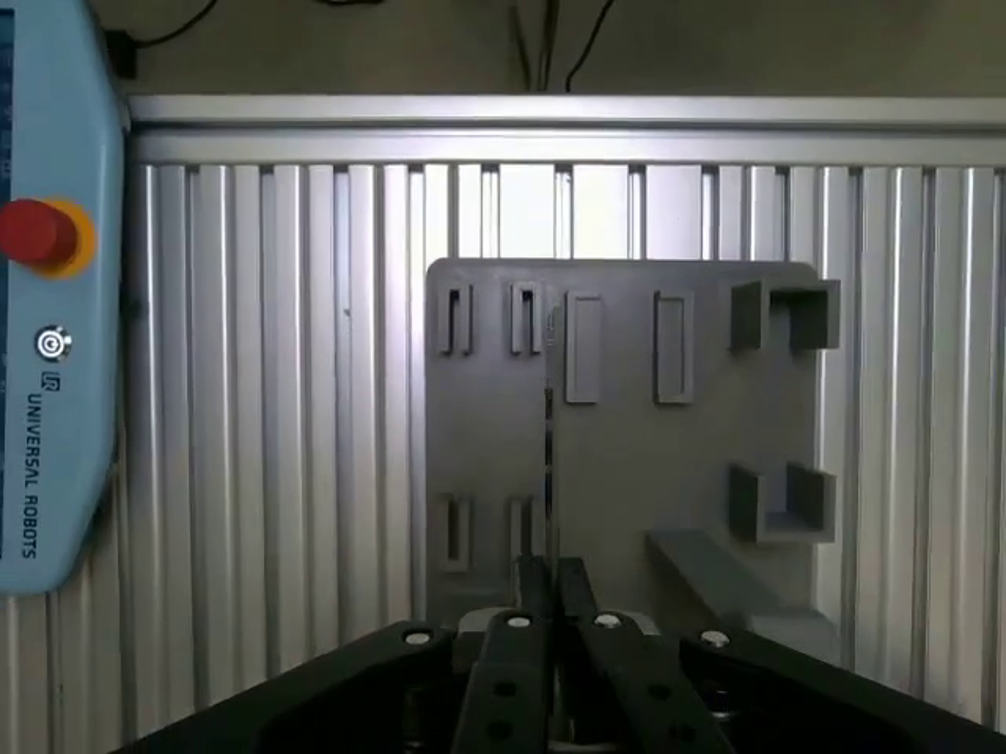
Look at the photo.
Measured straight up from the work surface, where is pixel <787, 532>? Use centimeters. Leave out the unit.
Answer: 4.2
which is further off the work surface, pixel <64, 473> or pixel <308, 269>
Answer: pixel <64, 473>
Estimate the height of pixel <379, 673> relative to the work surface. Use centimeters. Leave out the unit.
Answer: 24.4
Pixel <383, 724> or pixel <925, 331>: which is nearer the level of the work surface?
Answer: pixel <925, 331>
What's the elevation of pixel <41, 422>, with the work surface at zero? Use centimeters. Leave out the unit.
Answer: 3.8
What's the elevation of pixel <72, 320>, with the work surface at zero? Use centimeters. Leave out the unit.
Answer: 3.9
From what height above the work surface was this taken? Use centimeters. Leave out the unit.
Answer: 33.4
